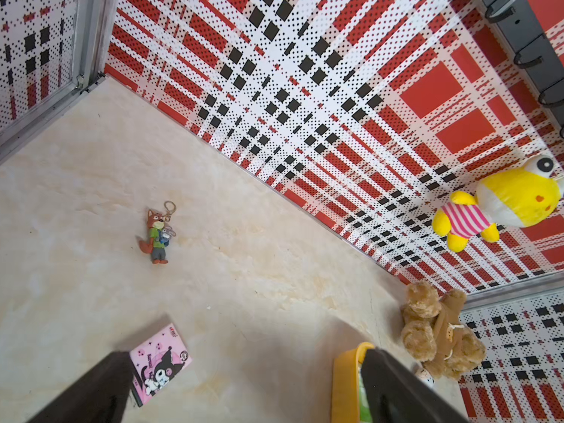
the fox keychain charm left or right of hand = left
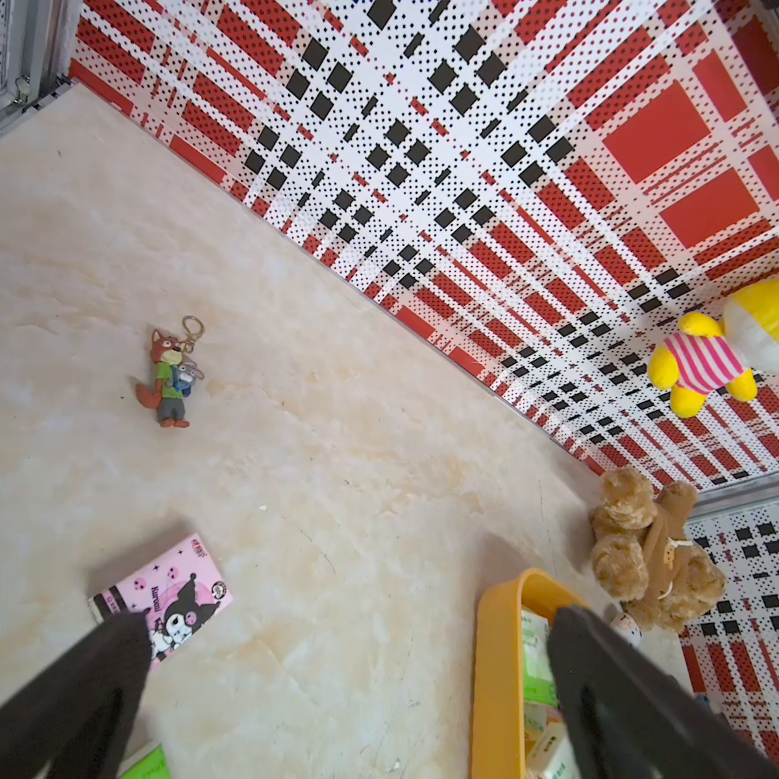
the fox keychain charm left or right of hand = left
